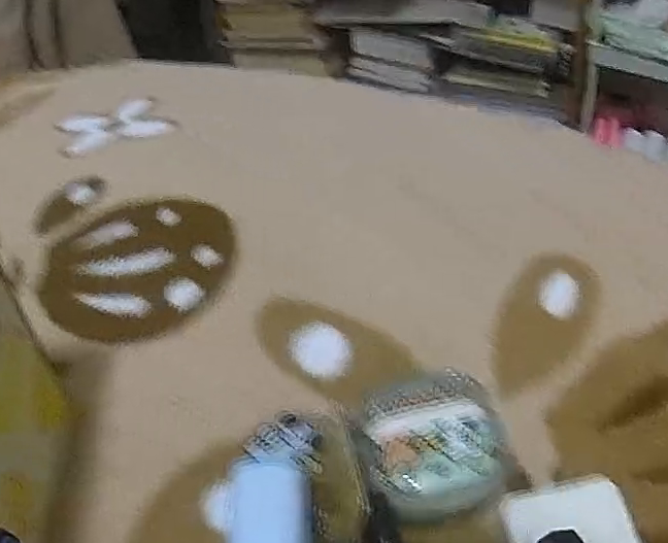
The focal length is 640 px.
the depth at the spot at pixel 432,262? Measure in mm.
328 mm
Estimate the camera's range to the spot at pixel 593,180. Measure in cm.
38.6 cm
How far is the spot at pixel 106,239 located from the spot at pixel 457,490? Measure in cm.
24.5 cm
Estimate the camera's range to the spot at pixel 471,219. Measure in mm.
354 mm
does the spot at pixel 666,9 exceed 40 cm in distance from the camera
Yes
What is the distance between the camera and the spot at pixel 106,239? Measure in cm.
35.4 cm
